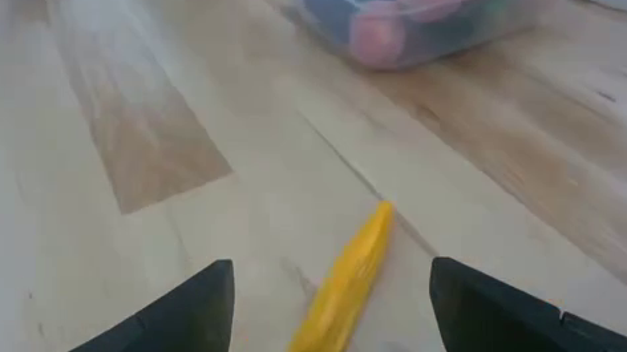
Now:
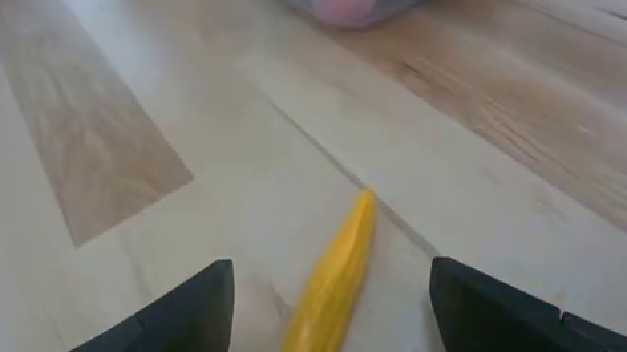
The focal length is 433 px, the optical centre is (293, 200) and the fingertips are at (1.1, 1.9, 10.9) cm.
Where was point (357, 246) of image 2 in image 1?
[377, 244]
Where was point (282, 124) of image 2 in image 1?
[314, 139]
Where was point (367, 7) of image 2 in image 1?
[396, 54]
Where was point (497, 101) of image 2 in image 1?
[502, 149]
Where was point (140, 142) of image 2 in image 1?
[186, 136]
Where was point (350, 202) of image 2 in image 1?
[371, 208]
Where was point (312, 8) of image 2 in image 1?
[349, 48]
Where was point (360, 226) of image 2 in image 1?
[381, 228]
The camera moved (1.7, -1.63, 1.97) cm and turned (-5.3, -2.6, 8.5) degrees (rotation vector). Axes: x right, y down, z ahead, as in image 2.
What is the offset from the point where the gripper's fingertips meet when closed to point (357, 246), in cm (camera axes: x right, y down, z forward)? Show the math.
Same point in image 1: (377, 244)
Lens distortion: small
Without the rotation = (377, 244) rotated by (5.3, 2.6, -8.5) degrees = (400, 190)
Parallax in y = 190 - 246 = -56 px
Pixels from centre = 190 - 200 = -10 px
Depth = (focal length * move down - pixels from centre * move ahead) / parallax = (433 * (-1.63) - (-10) * 1.97) / (-56) = (-705.79 - (-19.7)) / (-56) = -686.09 / (-56) = 12.3 cm
Right of the camera = (x - centre x) * depth / focal length = (357 - 293) * 12.3 / 433 = 1.8 cm
Down from the camera = (y - centre y) * depth / focal length = (246 - 200) * 12.3 / 433 = 1.3 cm
Offset = (right, down, depth) - fingertips = (1.8, 1.3, 12.3) - (1.1, 1.9, 10.9) = (0.7, -0.6, 1.4) cm
Would closing now pinch that exact spot? maybe
